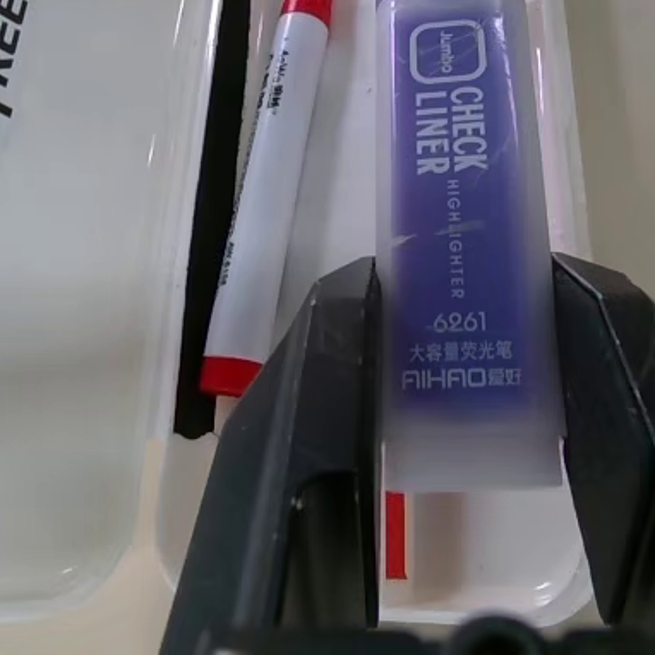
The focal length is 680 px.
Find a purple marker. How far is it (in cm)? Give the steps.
Position in the image: (456, 175)
Edges: (378, 184), (543, 178)
Span in the image = √((543 − 378)² + (184 − 178)²) = 165 px
Real span ≈ 2.2 cm
Distance from the camera = focal length × real span ÷ span in the image = 680 × 2.2 ÷ 165 = 9.1 cm
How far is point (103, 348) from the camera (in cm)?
14.5
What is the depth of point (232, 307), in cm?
15.2
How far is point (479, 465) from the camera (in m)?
0.085
